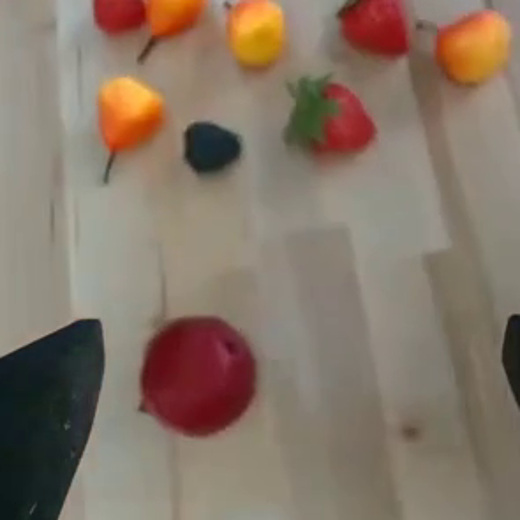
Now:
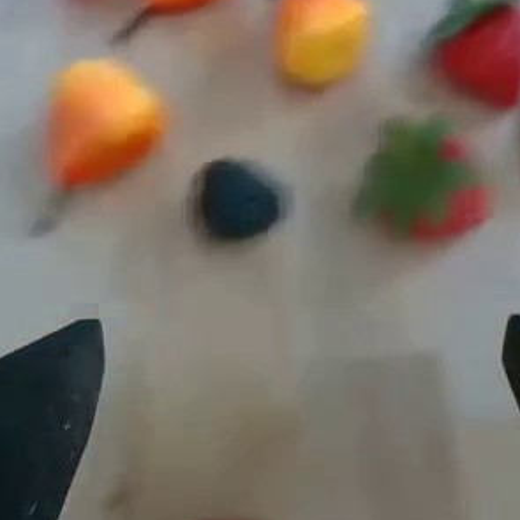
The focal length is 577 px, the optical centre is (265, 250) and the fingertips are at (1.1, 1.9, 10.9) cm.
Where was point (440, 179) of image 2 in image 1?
[322, 113]
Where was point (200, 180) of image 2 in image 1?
[184, 138]
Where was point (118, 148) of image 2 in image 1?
[137, 126]
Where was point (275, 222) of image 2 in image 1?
[238, 157]
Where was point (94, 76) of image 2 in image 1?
[119, 87]
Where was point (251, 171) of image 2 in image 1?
[214, 128]
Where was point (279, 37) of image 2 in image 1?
[230, 39]
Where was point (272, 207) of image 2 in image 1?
[234, 148]
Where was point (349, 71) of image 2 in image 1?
[283, 52]
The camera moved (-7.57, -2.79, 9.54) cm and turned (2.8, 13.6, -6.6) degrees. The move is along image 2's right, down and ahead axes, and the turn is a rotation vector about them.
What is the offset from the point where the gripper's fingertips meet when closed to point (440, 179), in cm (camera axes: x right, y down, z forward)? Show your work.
Match in image 1: (322, 113)
Lens distortion: small
With the camera's turn undone = (322, 113) rotated by (-2.8, -13.6, 6.6) degrees = (198, 142)
Disparity in x = 198 − 440 = -242 px
Pixels from centre = 198 − 265 = -67 px
Depth = (focal length × move right − pixels from centre × move ahead) / disparity = (577 × (-7.57) − (-67) × 9.54) / (-242) = (-4367.89 − (-639.18)) / (-242) = -3728.71 / (-242) = 15.4 cm
Right of the camera = (x − centre x) × depth / focal length = (440 − 265) × 15.4 / 577 = 4.7 cm
Down from the camera = (y − centre y) × depth / focal length = (179 − 250) × 15.4 / 577 = -1.9 cm
From the fingertips = (right, down, depth) − fingertips = (4.7, -1.9, 15.4) − (1.1, 1.9, 10.9) = (3.6, -3.8, 4.5) cm
Between the fingers? no
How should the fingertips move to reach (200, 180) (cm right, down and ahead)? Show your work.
Match in image 1: (184, 138)
Lens distortion: small
With the camera's turn undone = (184, 138) rotated by (-2.8, -13.6, 6.6) degrees = (51, 144)
Disparity in x = 51 − 200 = -149 px
Pixels from centre = 51 − 265 = -214 px
Depth = (focal length × move right − pixels from centre × move ahead) / disparity = (577 × (-7.57) − (-214) × 9.54) / (-149) = (-4367.89 − (-2041.56)) / (-149) = -2326.33 / (-149) = 15.6 cm
Right of the camera = (x − centre x) × depth / focal length = (200 − 265) × 15.6 / 577 = -1.8 cm
Down from the camera = (y − centre y) × depth / focal length = (180 − 250) × 15.6 / 577 = -1.9 cm
From the fingertips = (right, down, depth) − fingertips = (-1.8, -1.9, 15.6) − (1.1, 1.9, 10.9) = (-2.9, -3.8, 4.7) cm
Between the fingers? no
